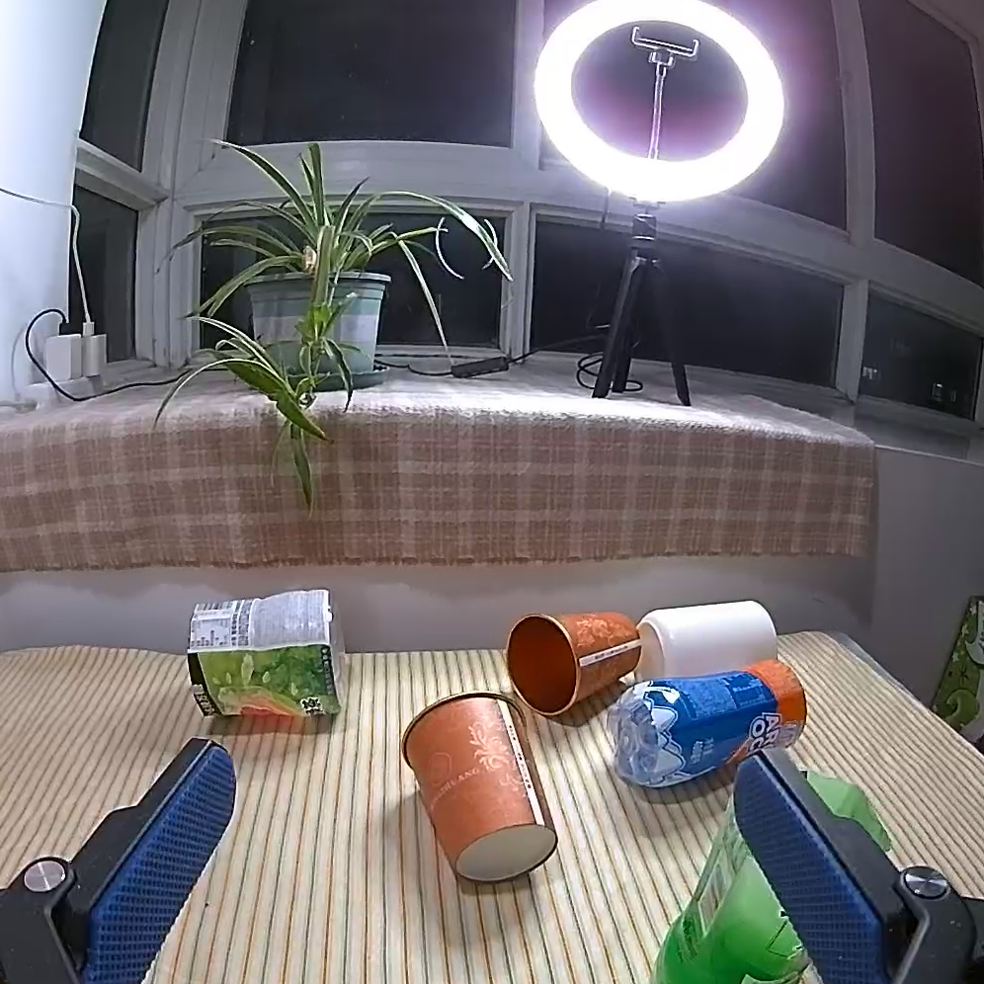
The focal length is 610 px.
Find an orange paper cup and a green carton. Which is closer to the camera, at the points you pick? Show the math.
Orange paper cup: pixel (482, 788), depth ~ 28.0 cm
Green carton: pixel (265, 657), depth ~ 36.4 cm
Depths: 28.0 < 36.4
Answer: orange paper cup
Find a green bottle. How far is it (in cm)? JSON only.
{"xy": [739, 932], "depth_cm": 17.5}
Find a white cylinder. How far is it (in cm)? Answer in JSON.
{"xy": [709, 637], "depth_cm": 41.7}
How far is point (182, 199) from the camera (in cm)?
93.5
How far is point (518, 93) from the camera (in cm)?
95.8
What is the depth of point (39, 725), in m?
0.354
